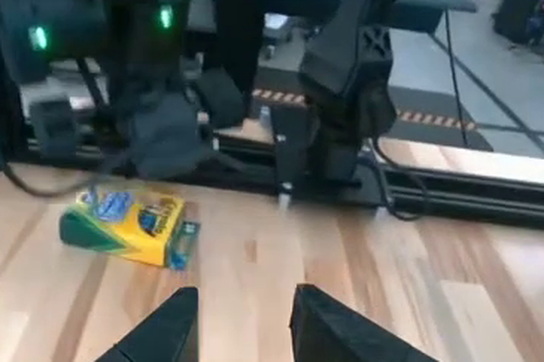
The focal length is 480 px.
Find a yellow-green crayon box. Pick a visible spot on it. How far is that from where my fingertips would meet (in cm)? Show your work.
Where the fingertips would meet: at (248, 305), depth ≈ 10.9 cm
Yellow-green crayon box: at (127, 222), depth ≈ 43.0 cm
Ahead = object depth − fingertip depth = 43.0 − 10.9 = 32.1 cm
Right of the fingertips ≈ -7.7 cm
Down from the fingertips ≈ -1.9 cm
Total distance = √(ahead² + right² + down²) = √(32.1² + (-7.7)² + (-1.9)²) = 33.1 cm
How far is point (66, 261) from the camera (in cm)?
42.5
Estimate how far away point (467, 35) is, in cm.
409.7
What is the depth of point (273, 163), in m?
0.568
